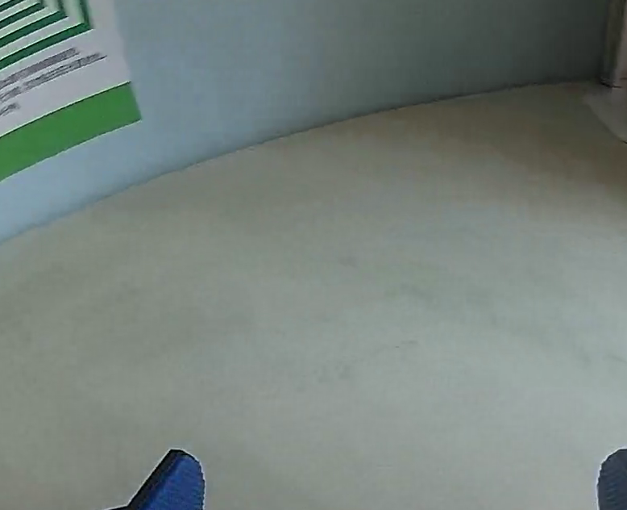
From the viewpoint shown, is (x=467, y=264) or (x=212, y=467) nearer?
(x=212, y=467)

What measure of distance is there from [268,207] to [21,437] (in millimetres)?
295

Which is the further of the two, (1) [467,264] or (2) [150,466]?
(1) [467,264]

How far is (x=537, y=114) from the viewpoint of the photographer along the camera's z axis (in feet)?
1.885

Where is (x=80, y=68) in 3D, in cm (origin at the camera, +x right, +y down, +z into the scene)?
(-25.9, -21.0, 47.7)

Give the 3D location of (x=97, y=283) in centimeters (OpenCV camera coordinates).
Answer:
(-19.8, 1.9, 42.5)

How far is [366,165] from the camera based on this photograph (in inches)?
19.96

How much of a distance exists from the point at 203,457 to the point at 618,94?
0.728 metres

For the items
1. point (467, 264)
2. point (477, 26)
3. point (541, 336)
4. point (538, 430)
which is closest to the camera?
point (538, 430)

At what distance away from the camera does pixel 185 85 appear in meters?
0.530

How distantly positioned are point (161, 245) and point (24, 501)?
0.836 ft

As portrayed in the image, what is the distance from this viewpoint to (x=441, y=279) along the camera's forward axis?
0.369 meters

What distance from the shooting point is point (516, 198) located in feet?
1.444

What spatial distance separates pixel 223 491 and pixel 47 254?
349 millimetres

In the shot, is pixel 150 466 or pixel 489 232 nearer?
pixel 150 466

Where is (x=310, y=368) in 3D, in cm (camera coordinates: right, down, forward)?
(-0.3, 7.4, 32.2)

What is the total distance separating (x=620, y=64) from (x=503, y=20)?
168mm

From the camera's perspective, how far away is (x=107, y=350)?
1.187ft

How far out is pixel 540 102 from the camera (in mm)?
605

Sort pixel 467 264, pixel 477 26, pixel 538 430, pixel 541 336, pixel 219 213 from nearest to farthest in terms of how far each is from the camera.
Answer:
pixel 538 430 → pixel 541 336 → pixel 467 264 → pixel 219 213 → pixel 477 26

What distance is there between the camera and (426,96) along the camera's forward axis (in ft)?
2.052

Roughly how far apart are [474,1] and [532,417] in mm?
528

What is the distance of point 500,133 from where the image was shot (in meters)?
0.537
